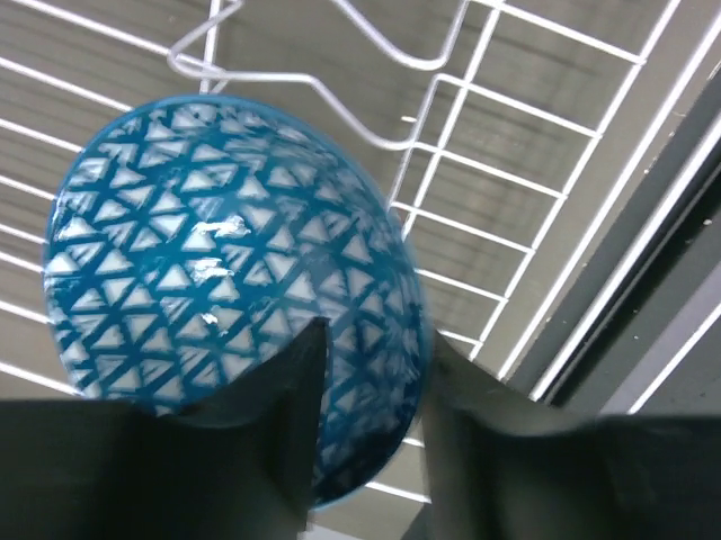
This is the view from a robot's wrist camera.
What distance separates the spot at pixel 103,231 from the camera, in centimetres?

about 13.4 centimetres

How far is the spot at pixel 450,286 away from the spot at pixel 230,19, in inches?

about 6.9 inches

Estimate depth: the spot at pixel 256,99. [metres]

about 0.218 metres

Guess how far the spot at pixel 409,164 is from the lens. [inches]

about 8.8 inches

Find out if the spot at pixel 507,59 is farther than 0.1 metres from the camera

yes

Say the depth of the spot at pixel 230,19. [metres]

about 0.203 metres

